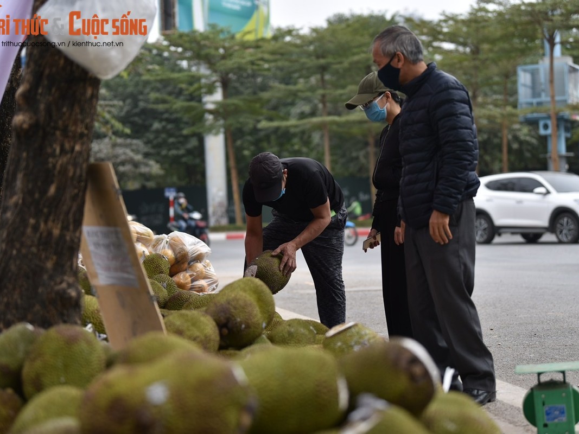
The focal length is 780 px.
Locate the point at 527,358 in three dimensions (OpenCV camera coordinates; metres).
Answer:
(1.65, 0.98, 5.41)

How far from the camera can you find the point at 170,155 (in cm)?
4122

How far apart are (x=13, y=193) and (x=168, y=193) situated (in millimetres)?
21339

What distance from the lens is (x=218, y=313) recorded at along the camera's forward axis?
3.48m

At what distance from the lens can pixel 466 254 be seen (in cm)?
411

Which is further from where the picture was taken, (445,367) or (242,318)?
(445,367)

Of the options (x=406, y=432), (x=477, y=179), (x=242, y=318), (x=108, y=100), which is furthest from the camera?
(x=108, y=100)

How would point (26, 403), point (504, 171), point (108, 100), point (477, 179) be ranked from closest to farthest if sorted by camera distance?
point (26, 403), point (477, 179), point (504, 171), point (108, 100)

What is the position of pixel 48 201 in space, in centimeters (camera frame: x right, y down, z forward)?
(-85, -5, 275)

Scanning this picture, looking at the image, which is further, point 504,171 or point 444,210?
point 504,171

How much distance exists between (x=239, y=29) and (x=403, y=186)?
3397 cm

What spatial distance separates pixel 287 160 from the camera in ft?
17.8

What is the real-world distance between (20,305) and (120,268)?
18.3 inches

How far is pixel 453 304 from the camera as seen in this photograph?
405 centimetres

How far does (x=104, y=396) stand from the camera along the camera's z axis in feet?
6.23

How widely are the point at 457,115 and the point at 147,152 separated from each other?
3732 cm

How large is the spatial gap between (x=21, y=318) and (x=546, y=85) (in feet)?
102

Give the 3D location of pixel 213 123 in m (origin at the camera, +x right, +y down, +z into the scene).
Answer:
(-3.14, -3.87, 32.28)

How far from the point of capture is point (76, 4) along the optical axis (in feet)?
9.60

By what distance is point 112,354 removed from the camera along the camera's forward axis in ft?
8.83

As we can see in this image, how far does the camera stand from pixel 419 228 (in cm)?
418

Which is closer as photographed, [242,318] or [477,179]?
[242,318]

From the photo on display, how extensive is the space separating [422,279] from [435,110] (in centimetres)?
92
